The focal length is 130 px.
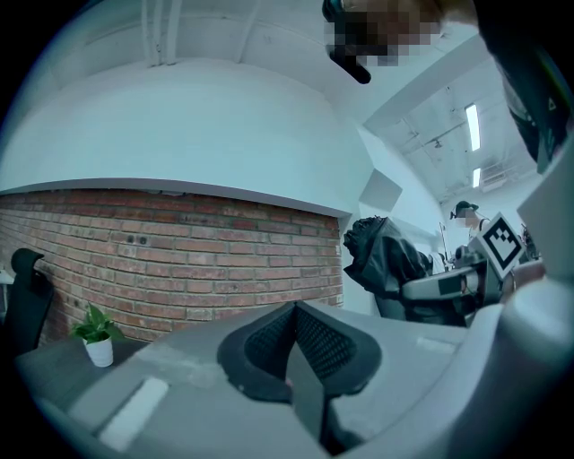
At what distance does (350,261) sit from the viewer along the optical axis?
2.462ft

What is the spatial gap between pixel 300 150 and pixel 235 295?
814 mm

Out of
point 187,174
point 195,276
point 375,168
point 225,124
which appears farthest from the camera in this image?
point 375,168

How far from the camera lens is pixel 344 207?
73.8cm

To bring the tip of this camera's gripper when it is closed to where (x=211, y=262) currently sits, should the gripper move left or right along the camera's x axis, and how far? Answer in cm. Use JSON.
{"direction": "left", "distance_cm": 33.3}

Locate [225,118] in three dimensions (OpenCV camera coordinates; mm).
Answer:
(-328, -591, 551)

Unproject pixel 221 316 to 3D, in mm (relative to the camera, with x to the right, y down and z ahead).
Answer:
(-281, 356, 479)

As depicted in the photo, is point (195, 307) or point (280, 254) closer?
point (195, 307)

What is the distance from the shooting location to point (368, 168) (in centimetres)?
65.4

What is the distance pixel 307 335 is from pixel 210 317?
58.2 cm

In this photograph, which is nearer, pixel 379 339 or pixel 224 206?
pixel 379 339

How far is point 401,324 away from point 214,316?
0.631 meters

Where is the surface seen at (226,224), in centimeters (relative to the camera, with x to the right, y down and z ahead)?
(-28.1, -3.1, 58.4)

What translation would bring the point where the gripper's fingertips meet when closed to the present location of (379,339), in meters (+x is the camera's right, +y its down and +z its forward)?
(0.035, -0.002, -0.063)

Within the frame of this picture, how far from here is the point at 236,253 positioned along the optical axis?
573mm

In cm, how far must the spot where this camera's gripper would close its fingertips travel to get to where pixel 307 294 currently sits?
62.3

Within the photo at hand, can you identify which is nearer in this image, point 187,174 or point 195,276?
point 187,174

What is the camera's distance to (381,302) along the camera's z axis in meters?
0.526

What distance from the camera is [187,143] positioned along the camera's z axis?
448 millimetres

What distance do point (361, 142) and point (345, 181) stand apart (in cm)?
26.4

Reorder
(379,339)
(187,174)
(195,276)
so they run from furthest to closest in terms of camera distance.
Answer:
(195,276) > (187,174) > (379,339)

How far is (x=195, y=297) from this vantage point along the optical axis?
45.9 cm

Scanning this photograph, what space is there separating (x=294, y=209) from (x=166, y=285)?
2.348 feet

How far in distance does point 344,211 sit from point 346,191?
15.7cm

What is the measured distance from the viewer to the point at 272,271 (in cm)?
61.9

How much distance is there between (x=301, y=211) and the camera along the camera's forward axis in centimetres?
77.0

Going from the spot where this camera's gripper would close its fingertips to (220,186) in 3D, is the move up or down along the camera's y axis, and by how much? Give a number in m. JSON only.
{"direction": "up", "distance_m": 0.228}
